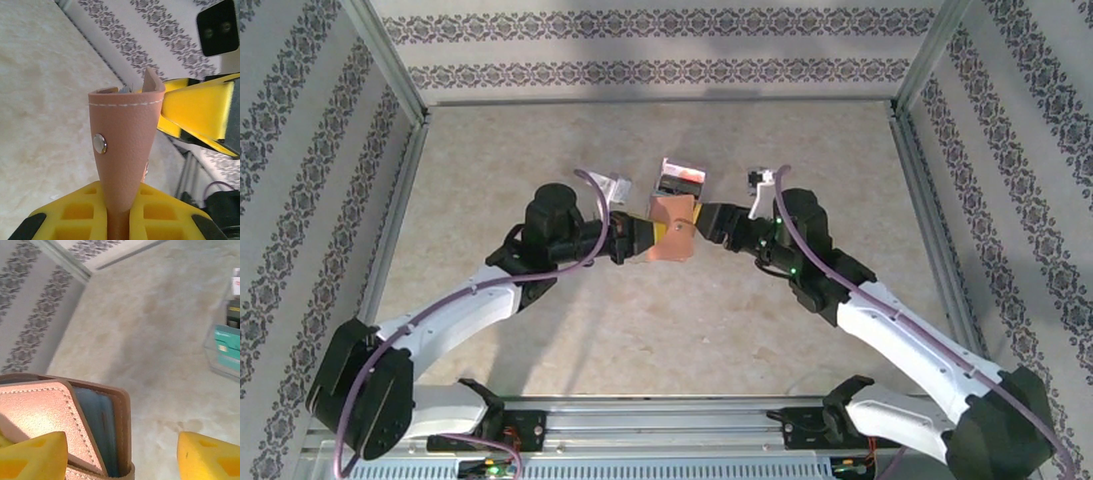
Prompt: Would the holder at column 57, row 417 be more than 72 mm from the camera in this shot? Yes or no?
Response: Yes.

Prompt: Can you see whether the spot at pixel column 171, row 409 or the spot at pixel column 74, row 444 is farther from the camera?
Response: The spot at pixel column 171, row 409.

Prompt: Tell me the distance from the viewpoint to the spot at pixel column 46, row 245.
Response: 765 mm.

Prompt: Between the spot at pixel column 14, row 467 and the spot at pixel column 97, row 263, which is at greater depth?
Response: The spot at pixel column 97, row 263.

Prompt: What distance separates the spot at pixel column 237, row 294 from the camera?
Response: 295 mm.

